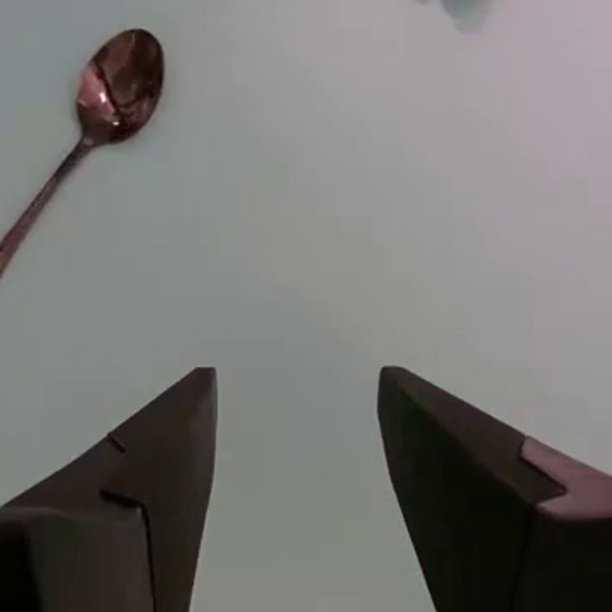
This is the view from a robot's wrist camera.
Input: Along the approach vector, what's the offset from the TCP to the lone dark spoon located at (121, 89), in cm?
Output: 18.9 centimeters
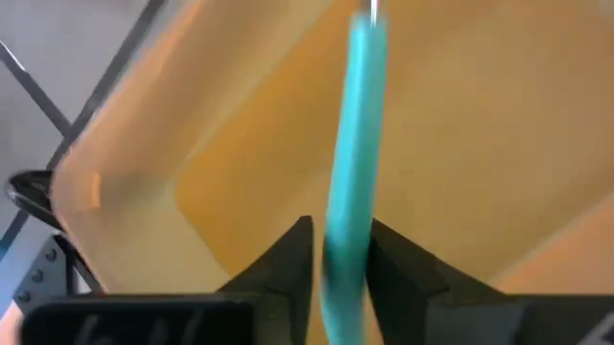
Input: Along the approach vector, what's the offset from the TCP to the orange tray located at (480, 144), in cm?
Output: 4.8 centimeters
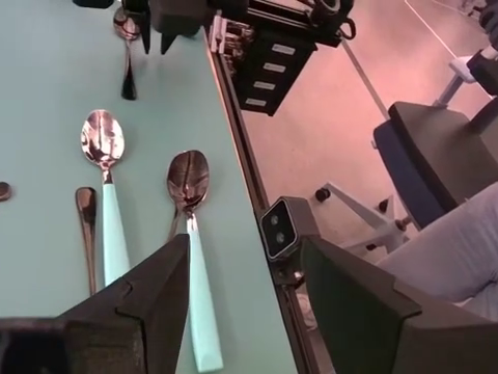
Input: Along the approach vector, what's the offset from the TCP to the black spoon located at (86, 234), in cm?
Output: 14.2 centimeters
